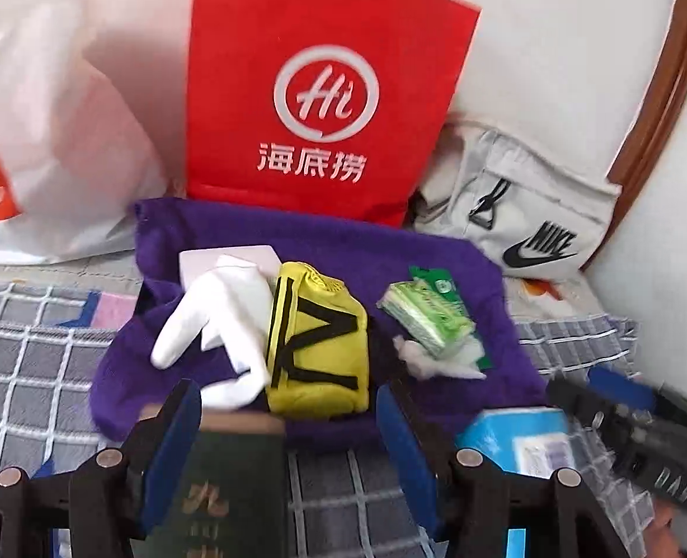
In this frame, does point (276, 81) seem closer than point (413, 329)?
Yes

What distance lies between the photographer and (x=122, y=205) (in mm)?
254

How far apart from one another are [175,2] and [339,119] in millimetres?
214

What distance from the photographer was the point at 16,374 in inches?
7.02

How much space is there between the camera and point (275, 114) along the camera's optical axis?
271 millimetres

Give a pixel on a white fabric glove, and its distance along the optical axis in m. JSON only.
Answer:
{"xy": [212, 321], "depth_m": 0.210}

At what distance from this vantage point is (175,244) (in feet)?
0.933

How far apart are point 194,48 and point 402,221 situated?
0.915 feet

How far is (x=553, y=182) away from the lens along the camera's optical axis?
376mm

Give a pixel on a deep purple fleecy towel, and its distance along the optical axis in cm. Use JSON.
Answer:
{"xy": [442, 263], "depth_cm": 39.1}

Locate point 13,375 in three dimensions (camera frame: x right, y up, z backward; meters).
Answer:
(-0.241, -0.070, -0.177)

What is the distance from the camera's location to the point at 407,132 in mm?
303

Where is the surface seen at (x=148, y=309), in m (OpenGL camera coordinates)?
(-0.136, -0.021, -0.228)

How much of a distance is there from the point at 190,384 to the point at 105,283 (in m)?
0.226

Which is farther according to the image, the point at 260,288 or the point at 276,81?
the point at 276,81

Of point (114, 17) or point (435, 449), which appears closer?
point (435, 449)

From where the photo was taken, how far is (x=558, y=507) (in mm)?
57

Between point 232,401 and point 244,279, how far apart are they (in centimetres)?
8.0

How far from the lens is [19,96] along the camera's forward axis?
0.422 ft
